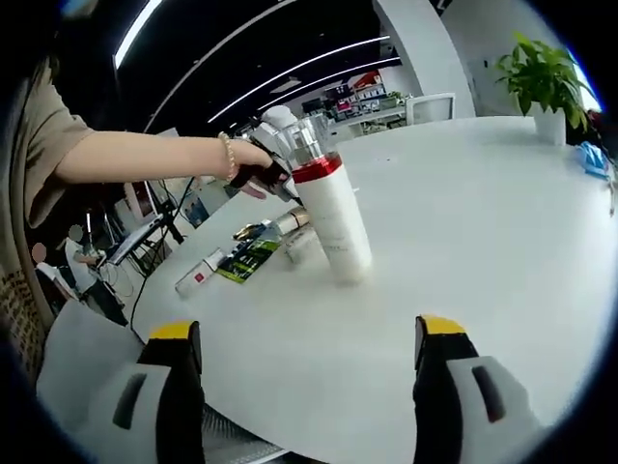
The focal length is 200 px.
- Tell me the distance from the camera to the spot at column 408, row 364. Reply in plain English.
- The camera is 4.4 inches from the spot at column 408, row 364.
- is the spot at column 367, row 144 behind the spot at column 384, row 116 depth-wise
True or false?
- false
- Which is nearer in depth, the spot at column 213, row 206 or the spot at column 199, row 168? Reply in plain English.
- The spot at column 199, row 168 is in front.
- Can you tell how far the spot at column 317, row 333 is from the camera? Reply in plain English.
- 6.7 inches.
